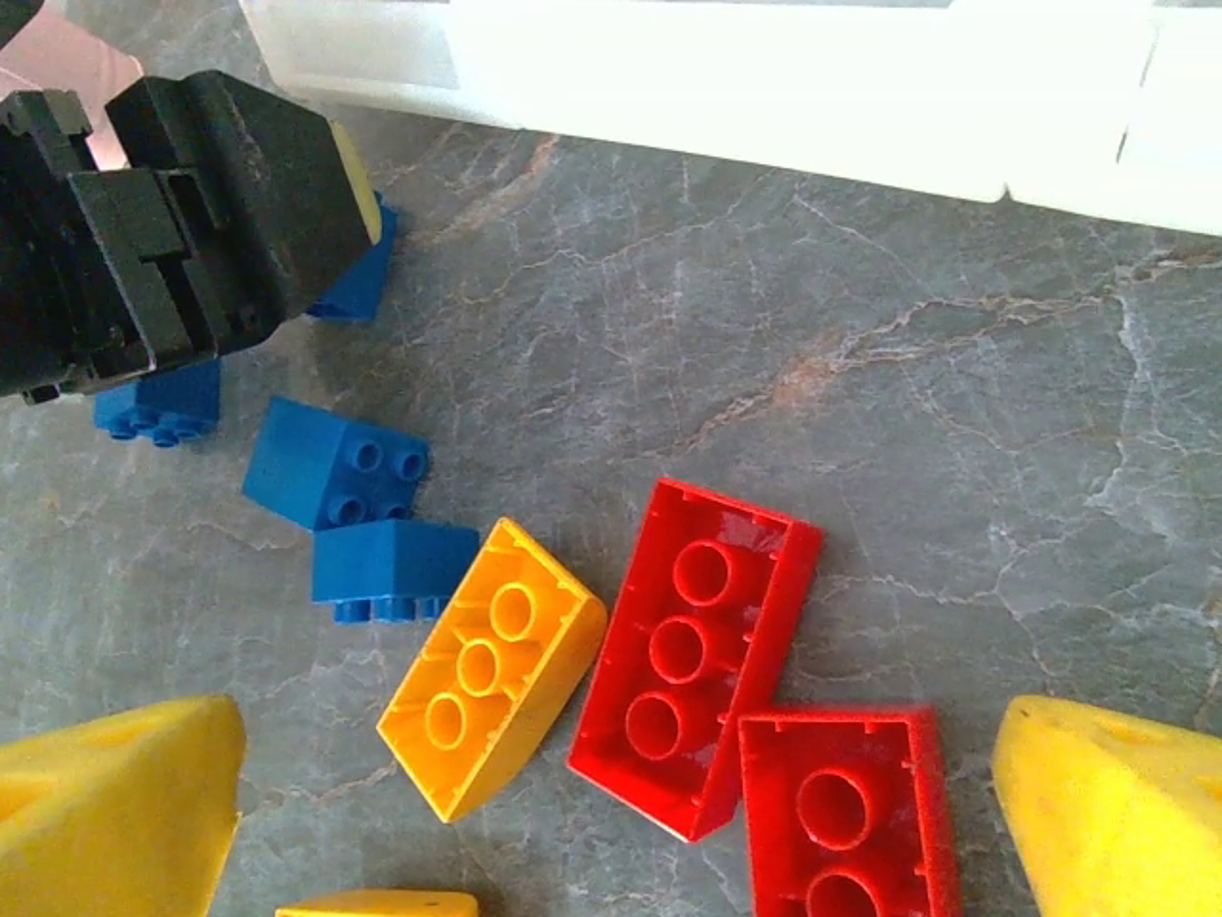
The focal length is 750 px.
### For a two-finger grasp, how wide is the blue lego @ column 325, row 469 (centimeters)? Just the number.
3.1

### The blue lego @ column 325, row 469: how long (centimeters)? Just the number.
4.9

